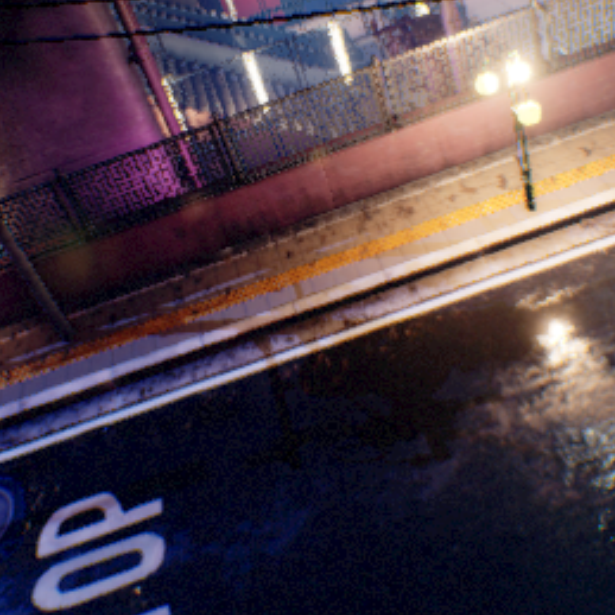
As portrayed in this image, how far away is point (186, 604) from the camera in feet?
28.0

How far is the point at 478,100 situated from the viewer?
11.5 m

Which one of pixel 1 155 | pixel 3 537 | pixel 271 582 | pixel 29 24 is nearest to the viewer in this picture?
pixel 271 582

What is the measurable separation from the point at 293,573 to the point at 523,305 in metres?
4.39

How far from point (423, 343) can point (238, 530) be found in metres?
3.26

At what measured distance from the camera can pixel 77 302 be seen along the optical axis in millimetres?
12353

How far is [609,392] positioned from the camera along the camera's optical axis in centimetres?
894

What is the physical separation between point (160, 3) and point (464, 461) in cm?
2349

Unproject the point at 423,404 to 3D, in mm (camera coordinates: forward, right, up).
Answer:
(9489, 1353, -1057)

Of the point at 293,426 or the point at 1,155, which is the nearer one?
the point at 293,426

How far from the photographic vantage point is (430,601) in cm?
791

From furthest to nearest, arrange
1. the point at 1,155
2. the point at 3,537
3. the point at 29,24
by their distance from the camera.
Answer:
the point at 1,155, the point at 29,24, the point at 3,537

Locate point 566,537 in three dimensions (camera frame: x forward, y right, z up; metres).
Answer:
(7.99, 2.46, -2.11)

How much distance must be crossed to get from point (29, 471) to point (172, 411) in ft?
6.65

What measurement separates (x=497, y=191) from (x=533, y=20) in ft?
8.47

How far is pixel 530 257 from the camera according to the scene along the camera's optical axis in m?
10.7

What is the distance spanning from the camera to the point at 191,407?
10448 millimetres

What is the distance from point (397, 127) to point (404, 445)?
4.92 meters

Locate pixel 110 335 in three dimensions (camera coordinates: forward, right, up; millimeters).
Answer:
(11589, -3014, -340)

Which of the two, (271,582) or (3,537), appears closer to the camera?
(271,582)

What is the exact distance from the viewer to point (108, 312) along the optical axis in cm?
1202

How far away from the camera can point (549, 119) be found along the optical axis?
12.0 meters
